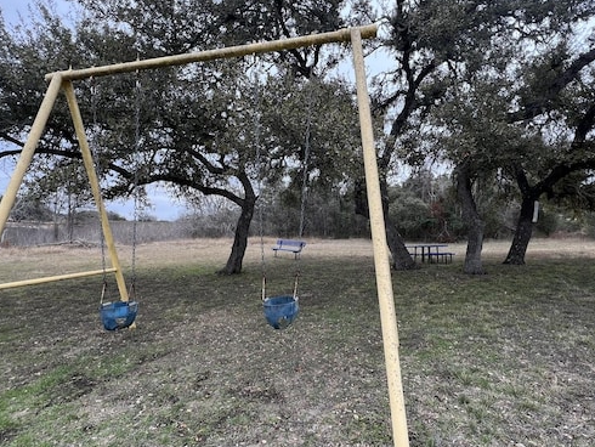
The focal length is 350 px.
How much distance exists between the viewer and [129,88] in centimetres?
513

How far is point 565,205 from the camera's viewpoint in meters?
10.3

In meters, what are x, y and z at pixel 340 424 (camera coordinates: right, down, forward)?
(0.29, 1.34, 2.24)

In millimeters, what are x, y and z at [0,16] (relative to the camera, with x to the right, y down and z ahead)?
(-4045, -2817, 5322)

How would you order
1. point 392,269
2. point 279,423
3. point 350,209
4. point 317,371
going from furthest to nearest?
point 350,209
point 392,269
point 317,371
point 279,423

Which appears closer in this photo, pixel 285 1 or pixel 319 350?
pixel 319 350

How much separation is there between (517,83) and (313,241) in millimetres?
14269

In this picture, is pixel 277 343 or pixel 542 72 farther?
pixel 542 72

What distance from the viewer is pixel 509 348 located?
3407mm

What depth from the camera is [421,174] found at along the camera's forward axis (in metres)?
8.85

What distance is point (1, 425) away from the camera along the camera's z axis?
245 centimetres

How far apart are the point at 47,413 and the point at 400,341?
314 centimetres

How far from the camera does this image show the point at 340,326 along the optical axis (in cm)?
433

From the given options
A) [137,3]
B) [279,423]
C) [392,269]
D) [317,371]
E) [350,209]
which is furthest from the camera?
[350,209]

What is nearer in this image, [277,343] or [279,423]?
[279,423]

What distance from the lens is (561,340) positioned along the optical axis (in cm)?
356

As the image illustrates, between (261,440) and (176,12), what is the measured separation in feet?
21.8

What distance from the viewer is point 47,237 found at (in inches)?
704

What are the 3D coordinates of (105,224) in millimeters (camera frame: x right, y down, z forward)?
(-2174, 23, 4176)

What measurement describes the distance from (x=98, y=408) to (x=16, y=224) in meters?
18.6

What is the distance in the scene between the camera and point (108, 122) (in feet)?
17.2

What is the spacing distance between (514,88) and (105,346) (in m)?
7.59

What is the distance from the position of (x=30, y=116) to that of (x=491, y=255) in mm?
12876
